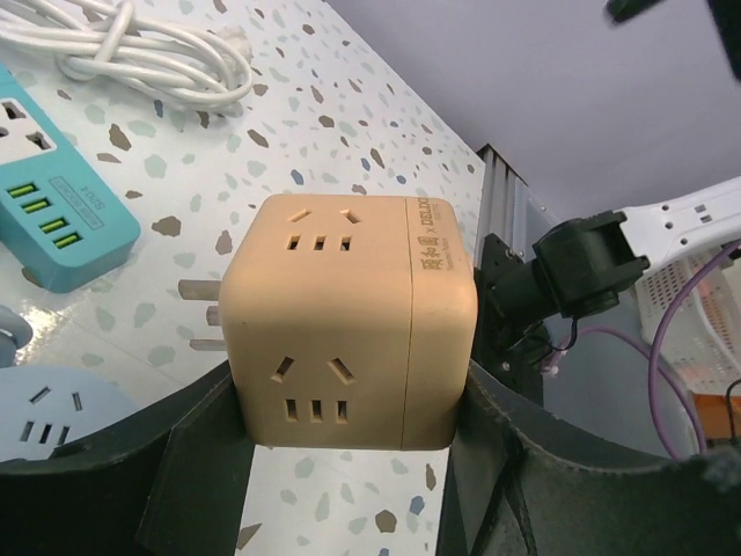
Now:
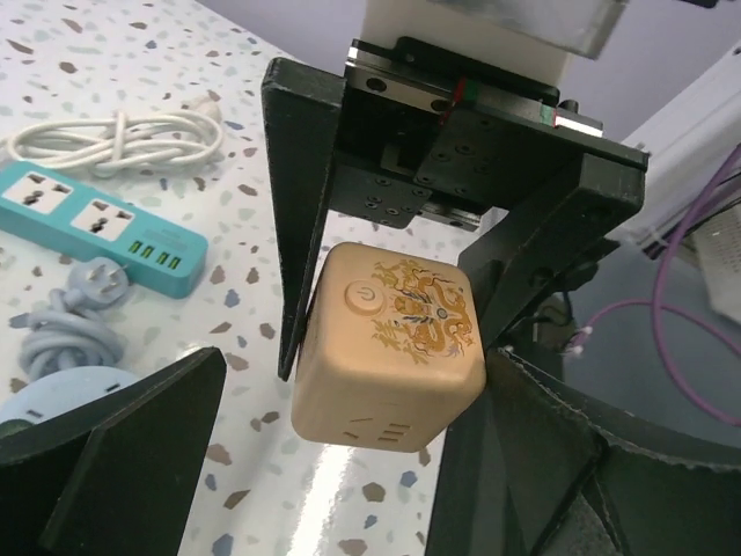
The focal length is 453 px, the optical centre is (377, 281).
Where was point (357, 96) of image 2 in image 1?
moved
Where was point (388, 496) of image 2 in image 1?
[399, 525]
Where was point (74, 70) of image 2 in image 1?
out of view
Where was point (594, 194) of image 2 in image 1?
moved
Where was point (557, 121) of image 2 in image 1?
moved
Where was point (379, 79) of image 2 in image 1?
moved
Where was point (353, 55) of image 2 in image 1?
moved
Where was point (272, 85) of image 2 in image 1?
moved
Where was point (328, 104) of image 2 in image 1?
moved
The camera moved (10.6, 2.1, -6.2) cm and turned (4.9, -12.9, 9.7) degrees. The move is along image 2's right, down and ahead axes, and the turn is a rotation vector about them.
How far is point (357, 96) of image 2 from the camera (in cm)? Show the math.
Same point in image 1: it moved, so can't triangulate
Depth by eye ≈ 14.3 cm
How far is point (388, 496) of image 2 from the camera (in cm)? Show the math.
Same point in image 1: (399, 525)
Lens distortion: small
Without the rotation = (399, 525) rotated by (-4.9, 12.9, -9.7) degrees = (557, 574)
Parallax in x = 557 − 388 = 169 px
Pixels from centre = 557 − 377 = 180 px
Depth = (focal length × move right − pixels from centre × move ahead) / parallax = (453 × 10.6 − 180 × (-6.2)) / 169 = (4801.8 − (-1116)) / 169 = 5917.8 / 169 = 35.0 cm
